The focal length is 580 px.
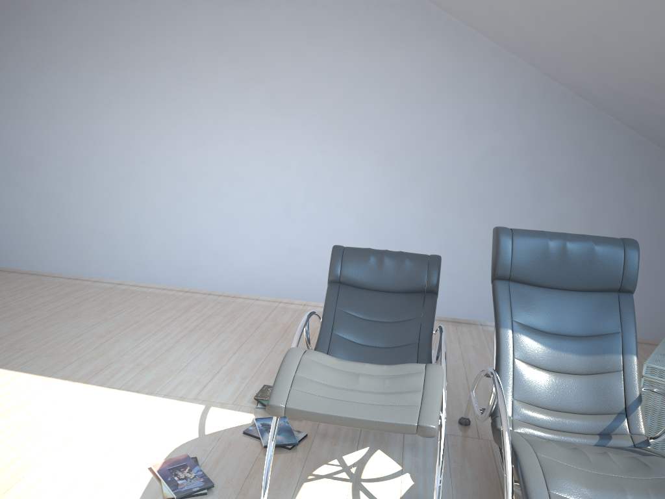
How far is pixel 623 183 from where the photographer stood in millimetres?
5170

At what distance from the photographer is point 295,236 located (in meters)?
5.71

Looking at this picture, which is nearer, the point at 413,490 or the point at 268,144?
the point at 413,490

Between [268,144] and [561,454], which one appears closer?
[561,454]

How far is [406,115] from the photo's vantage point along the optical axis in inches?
211

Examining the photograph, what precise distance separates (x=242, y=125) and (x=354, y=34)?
1.35 metres

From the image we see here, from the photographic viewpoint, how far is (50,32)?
18.7ft

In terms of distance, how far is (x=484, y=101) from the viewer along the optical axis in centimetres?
523

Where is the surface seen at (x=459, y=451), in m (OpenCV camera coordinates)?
(0.71, 1.13, 3.21)

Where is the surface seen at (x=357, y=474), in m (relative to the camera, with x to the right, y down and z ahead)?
(0.13, 1.14, 2.91)

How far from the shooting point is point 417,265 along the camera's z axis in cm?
377

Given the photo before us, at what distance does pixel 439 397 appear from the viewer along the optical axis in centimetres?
223

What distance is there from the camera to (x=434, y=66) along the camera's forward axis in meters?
5.24

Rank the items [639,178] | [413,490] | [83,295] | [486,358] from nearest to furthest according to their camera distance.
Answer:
[413,490] → [486,358] → [639,178] → [83,295]

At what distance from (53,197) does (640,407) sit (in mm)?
5624

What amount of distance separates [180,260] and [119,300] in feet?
2.41

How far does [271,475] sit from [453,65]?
3902 mm

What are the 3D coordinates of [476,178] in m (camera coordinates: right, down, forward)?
(1.34, -0.66, 5.36)

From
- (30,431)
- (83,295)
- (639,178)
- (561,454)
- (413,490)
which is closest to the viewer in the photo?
(561,454)

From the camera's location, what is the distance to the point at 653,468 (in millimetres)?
2165

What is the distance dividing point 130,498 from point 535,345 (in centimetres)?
206

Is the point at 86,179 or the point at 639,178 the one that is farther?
the point at 86,179

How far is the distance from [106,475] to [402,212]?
357 centimetres
